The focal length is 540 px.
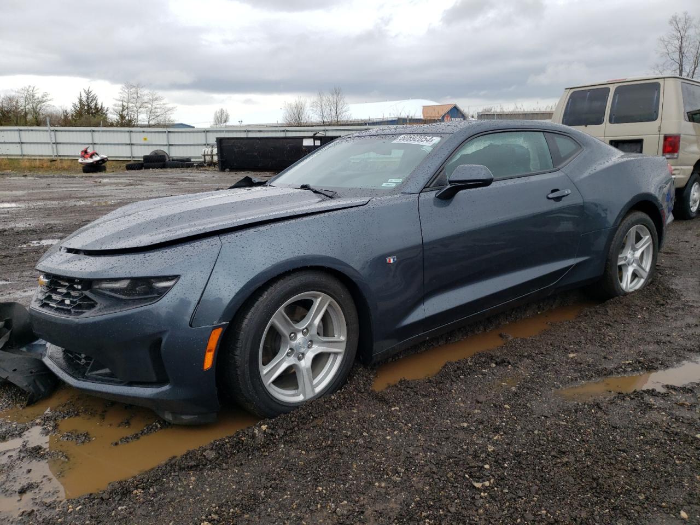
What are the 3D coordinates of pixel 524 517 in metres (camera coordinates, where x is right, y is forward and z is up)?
(0.63, 1.95, -0.93)

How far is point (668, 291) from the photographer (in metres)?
4.60

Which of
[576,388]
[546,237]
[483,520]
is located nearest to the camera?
[483,520]

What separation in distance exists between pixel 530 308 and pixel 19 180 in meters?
20.5

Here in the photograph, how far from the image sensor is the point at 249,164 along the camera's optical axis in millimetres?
22766

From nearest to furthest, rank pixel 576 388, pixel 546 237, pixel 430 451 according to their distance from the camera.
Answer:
1. pixel 430 451
2. pixel 576 388
3. pixel 546 237

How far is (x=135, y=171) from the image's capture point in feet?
81.9

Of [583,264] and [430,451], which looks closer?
[430,451]

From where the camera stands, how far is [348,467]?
7.43 feet

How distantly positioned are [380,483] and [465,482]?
1.11ft

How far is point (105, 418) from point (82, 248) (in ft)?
2.94

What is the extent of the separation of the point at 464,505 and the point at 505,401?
913mm

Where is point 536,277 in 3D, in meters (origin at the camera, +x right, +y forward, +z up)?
(1.26, 3.64, -0.10)

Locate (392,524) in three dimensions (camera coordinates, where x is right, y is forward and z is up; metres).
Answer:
(0.15, 1.94, -0.95)

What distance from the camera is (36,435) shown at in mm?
2641

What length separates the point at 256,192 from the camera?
3.47 metres

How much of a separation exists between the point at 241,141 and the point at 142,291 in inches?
835

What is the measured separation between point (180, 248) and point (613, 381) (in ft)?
8.15

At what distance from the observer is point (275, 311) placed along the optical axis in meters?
2.51

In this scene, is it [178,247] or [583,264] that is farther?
[583,264]

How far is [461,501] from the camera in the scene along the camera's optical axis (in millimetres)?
2041

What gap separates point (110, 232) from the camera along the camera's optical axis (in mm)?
2756

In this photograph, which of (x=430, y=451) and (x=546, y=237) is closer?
(x=430, y=451)
